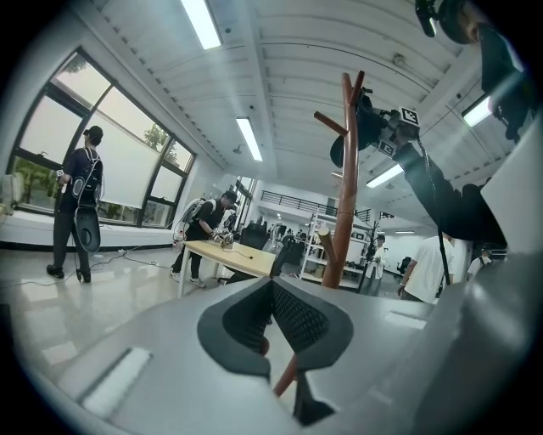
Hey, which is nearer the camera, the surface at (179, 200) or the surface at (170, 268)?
The surface at (170, 268)
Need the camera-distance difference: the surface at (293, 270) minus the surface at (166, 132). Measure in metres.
1.49 meters
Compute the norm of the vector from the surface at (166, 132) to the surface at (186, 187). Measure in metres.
1.37 meters
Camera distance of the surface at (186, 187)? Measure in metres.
2.88 meters
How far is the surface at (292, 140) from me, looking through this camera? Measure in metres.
2.17 meters
